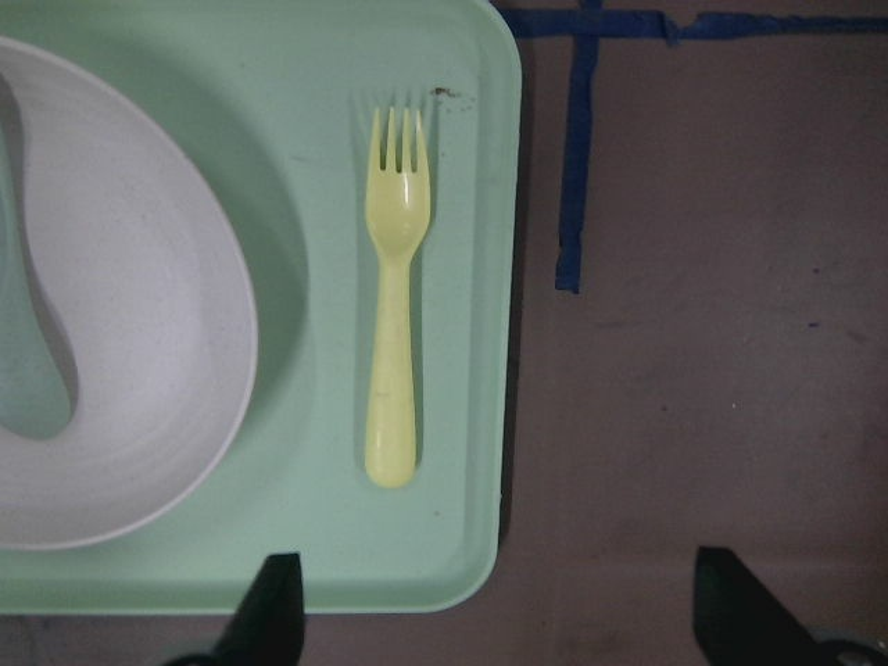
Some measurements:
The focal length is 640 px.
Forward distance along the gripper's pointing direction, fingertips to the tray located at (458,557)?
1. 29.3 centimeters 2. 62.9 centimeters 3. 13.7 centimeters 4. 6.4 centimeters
3
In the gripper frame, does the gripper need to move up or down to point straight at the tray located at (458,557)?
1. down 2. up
1
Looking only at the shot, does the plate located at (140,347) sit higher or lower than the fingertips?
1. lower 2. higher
2
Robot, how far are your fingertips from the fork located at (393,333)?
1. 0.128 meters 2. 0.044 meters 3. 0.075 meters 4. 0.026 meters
1
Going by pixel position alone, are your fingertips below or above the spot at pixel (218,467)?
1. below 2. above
1
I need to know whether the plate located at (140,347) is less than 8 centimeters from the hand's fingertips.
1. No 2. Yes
1
